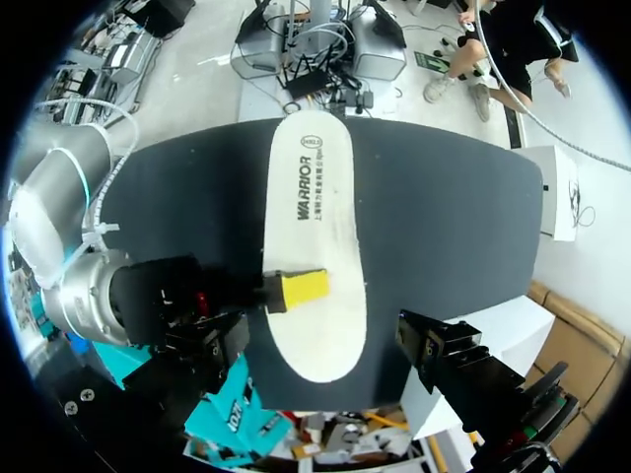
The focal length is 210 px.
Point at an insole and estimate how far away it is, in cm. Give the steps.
Location: (318, 335)
Endpoints: (263, 250), (357, 242)
Size in pixels = √((357 − 263)² + (250 − 242)²) = 94 px
Real size ≈ 7.2 cm
Distance from the camera = focal length × real size / size in pixels = 210 × 7.2 / 94 = 16.1 cm
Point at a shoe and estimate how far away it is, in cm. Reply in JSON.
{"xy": [437, 88], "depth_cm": 82.6}
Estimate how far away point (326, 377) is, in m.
0.167
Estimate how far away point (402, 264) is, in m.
0.336
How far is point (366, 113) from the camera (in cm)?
84.8
